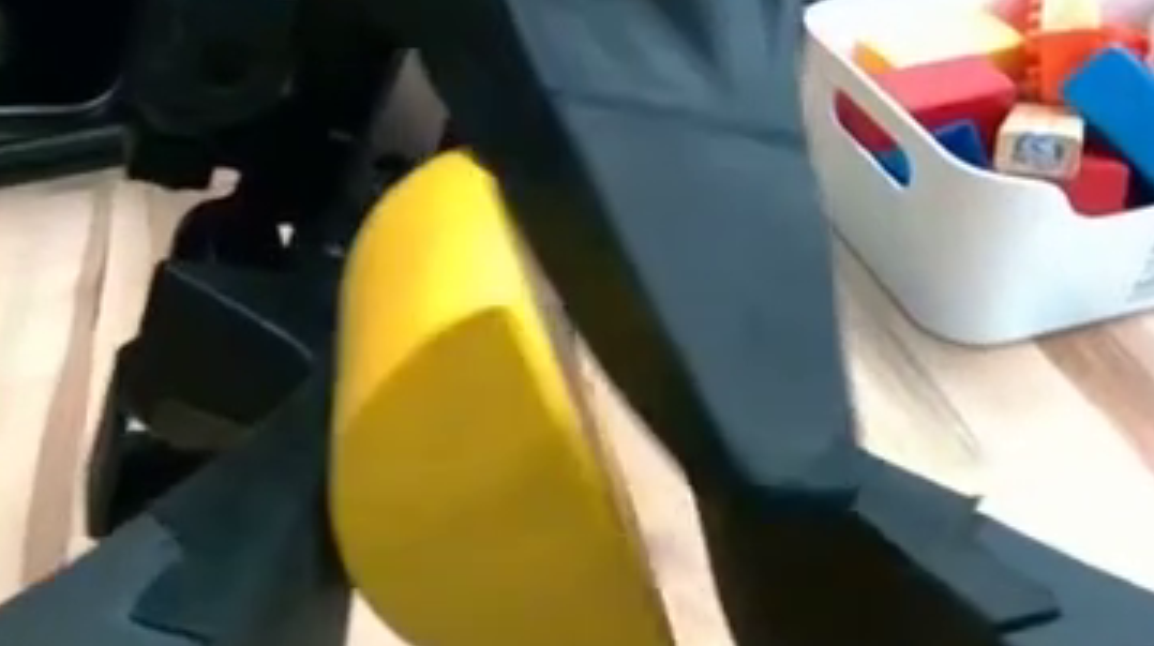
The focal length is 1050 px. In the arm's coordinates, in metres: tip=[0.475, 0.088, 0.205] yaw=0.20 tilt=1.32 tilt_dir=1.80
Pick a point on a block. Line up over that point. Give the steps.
Block: at (470, 419)
Where the gripper would land: (538, 424)
Offset right in the image: about -0.005 m
Offset up in the image: about -0.023 m
Image right, in the arm's axes = (cos(yaw), sin(yaw)) = (cos(0.20), sin(0.20)) = (0.980, 0.199)
Image up, in the arm's axes = (-sin(yaw), cos(yaw)) = (-0.199, 0.980)
Move = offset right * image right + offset up * image up = -0.005 * (0.980, 0.199) + (-0.023) * (-0.199, 0.980) = (0.000, -0.024) m
New position = tip + move = (0.475, 0.088) + (0.000, -0.024) = (0.475, 0.064) m
Distance to move = sqrt(0.000^2 + (-0.024)^2) = 0.024 m
Lined up before the move (within 0.02 m)? 0.024 >= 0.02, so no
